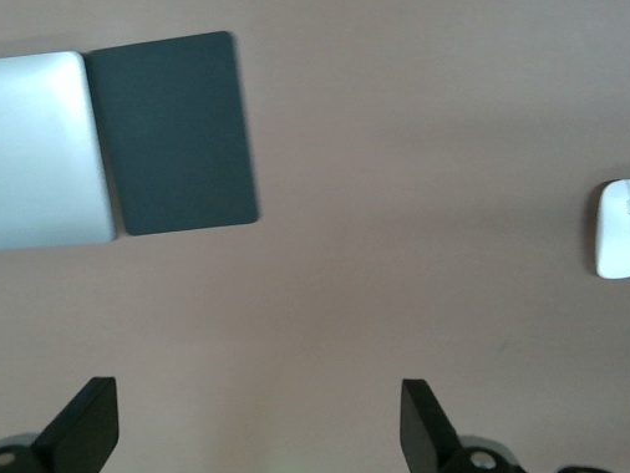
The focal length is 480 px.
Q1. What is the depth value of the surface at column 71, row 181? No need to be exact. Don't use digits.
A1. fifty-two centimetres

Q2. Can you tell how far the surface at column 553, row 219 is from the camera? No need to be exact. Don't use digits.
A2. fifty-five centimetres

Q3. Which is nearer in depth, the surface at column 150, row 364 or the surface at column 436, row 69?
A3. the surface at column 436, row 69

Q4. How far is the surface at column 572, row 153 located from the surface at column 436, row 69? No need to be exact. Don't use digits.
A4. eighteen centimetres

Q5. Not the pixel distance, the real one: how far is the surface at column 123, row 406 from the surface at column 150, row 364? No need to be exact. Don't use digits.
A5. eight centimetres

